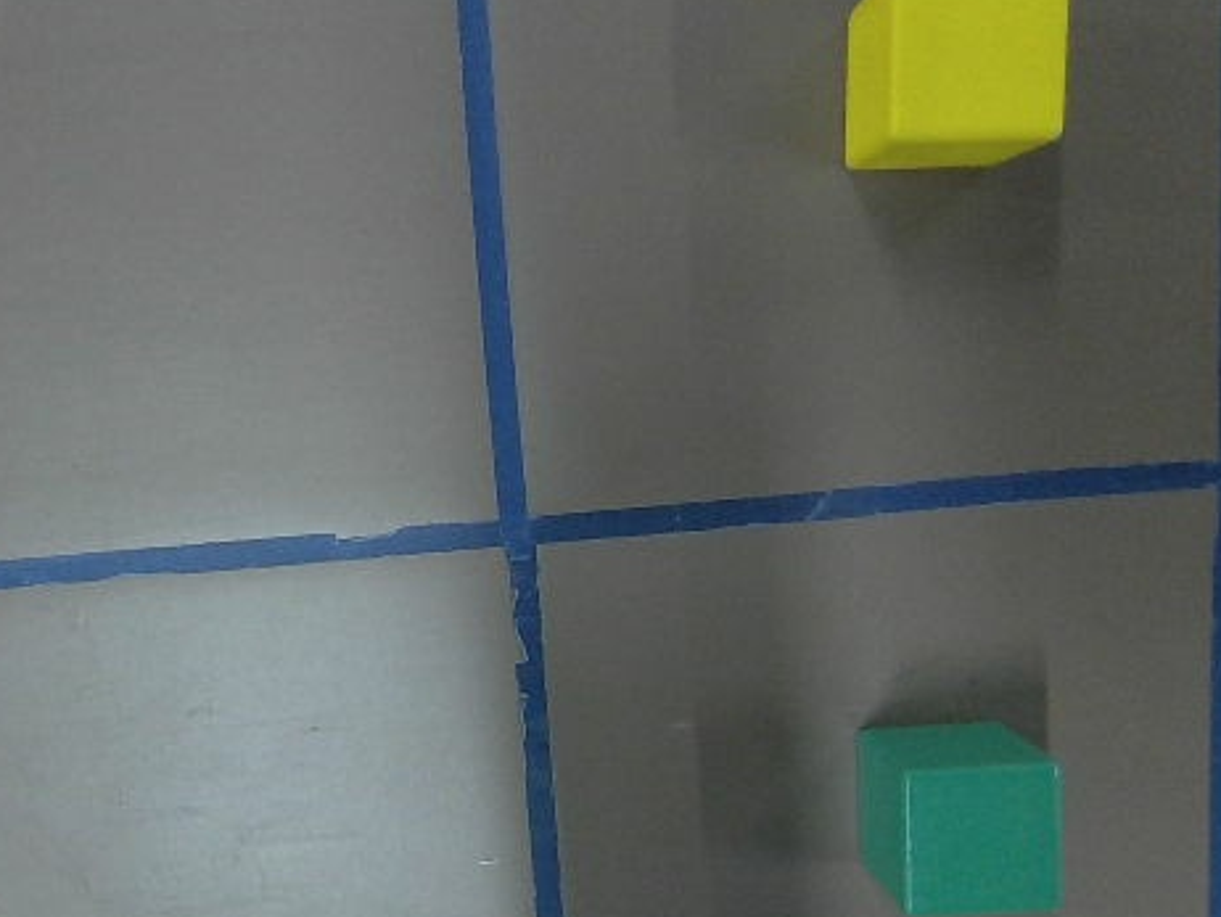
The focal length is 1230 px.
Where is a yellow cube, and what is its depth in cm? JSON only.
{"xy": [955, 40], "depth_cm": 35.0}
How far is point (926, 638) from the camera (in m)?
0.426
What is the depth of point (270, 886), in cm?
44.8
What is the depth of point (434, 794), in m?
0.440
